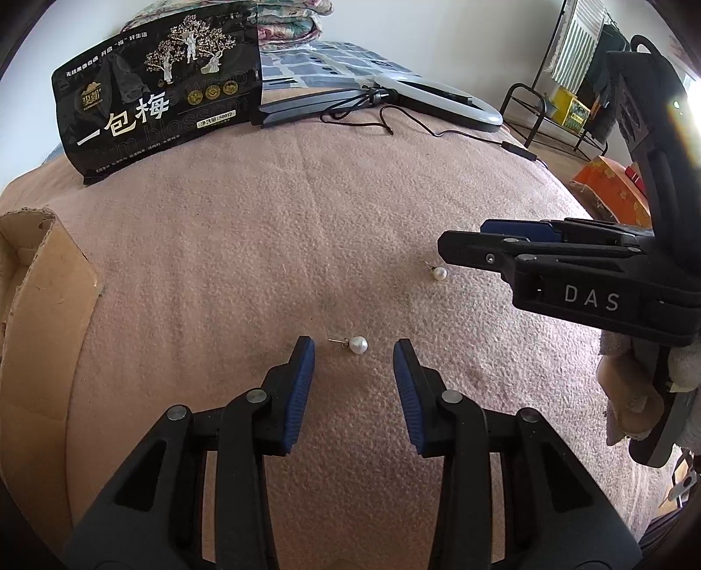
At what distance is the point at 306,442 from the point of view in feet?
0.331

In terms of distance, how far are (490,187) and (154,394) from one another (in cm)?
32.7

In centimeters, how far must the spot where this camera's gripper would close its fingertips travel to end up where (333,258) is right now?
5.6

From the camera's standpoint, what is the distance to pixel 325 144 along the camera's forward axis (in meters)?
0.242

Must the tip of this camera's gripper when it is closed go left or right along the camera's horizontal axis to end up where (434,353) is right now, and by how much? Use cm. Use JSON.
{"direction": "right", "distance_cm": 4.4}

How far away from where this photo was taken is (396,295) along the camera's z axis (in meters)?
0.153

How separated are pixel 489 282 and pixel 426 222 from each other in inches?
2.52

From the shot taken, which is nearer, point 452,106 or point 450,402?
point 450,402

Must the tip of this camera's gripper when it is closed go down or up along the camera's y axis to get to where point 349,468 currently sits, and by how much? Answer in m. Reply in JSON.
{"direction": "down", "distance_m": 0.050}

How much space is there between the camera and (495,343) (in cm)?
14.2

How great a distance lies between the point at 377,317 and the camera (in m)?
0.143

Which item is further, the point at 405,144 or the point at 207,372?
the point at 405,144

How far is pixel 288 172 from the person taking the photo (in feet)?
0.683

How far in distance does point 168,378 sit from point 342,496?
0.099 m

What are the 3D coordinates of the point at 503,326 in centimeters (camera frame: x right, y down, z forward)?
(9.6, 3.2, 15.0)

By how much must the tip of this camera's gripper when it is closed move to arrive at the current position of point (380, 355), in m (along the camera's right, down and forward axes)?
(0.014, 0.005, 0.000)

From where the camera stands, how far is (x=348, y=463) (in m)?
0.098

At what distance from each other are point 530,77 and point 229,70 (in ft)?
7.623

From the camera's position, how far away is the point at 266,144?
0.231 m

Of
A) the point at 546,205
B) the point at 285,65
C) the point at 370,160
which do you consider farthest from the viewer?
the point at 285,65

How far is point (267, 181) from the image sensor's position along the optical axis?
0.198 m

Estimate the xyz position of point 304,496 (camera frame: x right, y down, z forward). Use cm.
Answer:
(-2.0, 9.5, 8.6)

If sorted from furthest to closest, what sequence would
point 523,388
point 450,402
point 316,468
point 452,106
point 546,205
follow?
point 452,106 → point 546,205 → point 523,388 → point 316,468 → point 450,402

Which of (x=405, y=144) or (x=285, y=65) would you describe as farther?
(x=285, y=65)

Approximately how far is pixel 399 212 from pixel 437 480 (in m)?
0.175

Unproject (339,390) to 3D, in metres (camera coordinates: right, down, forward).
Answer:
(-0.006, 0.053, 0.118)

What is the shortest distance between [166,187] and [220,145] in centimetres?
7.5
